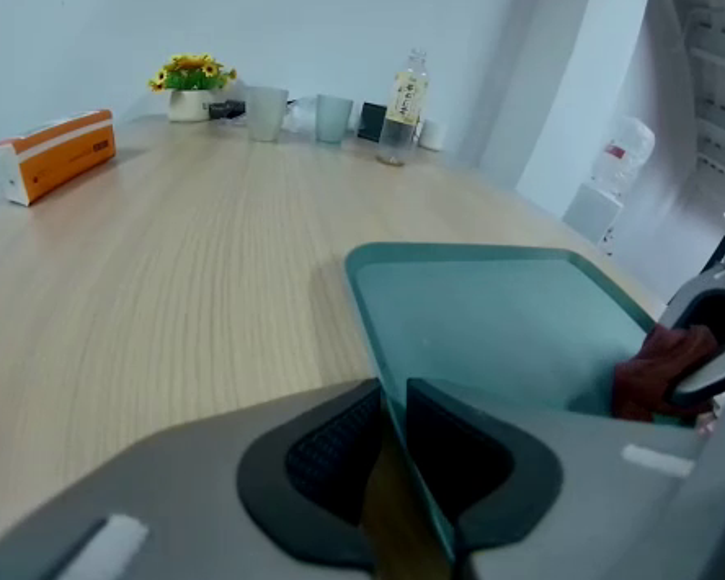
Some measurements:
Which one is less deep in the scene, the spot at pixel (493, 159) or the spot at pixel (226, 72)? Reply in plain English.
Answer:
the spot at pixel (226, 72)
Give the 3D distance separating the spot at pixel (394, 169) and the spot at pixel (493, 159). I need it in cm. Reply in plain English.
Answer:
I'd say 83.4 centimetres.
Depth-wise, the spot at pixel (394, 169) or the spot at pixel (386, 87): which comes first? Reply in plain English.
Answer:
Should be the spot at pixel (394, 169).
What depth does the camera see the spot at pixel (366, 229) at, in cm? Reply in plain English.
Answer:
The depth is 23.1 centimetres.
